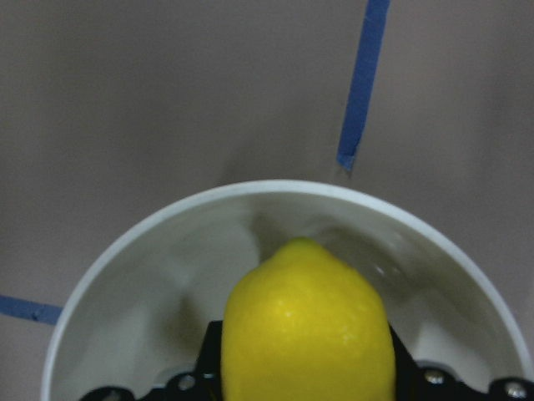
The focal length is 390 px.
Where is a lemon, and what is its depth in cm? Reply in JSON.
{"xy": [306, 336], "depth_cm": 12.7}
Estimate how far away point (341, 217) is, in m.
0.151
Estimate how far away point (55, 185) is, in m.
0.192
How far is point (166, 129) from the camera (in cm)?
18.5
